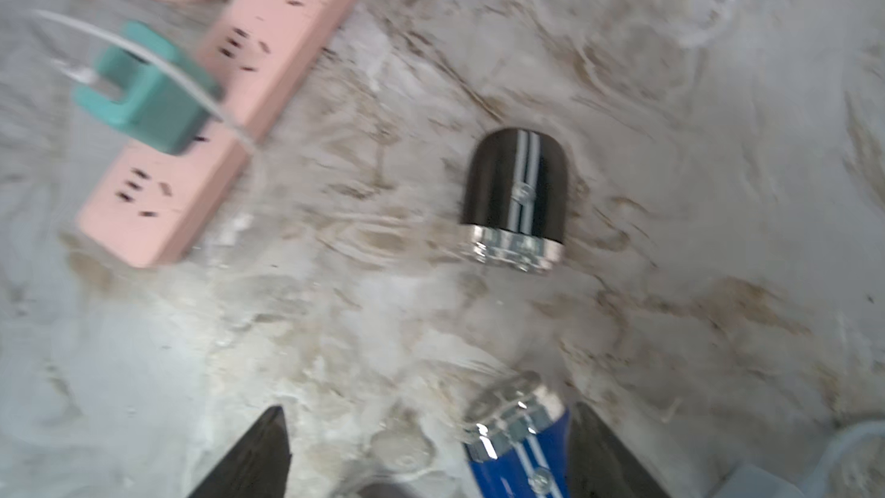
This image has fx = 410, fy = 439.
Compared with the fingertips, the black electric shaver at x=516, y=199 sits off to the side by 0.044 metres right.
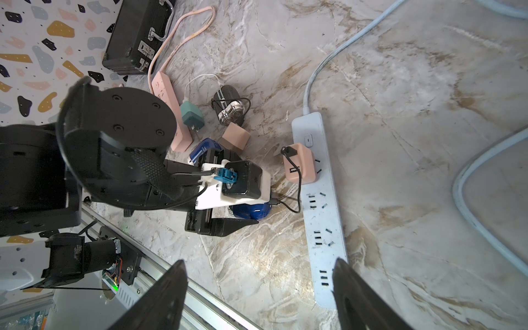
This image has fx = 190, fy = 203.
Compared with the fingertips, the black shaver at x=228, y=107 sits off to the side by 0.060 metres left.
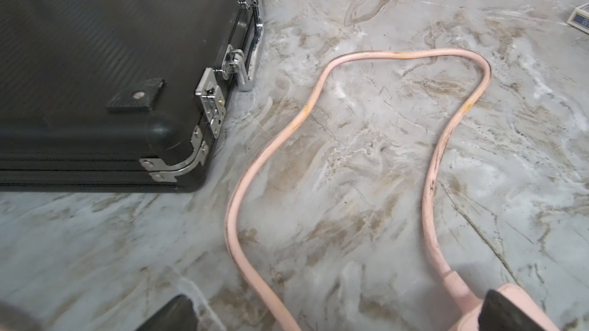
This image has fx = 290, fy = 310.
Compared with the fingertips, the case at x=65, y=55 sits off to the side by 0.177 metres left.
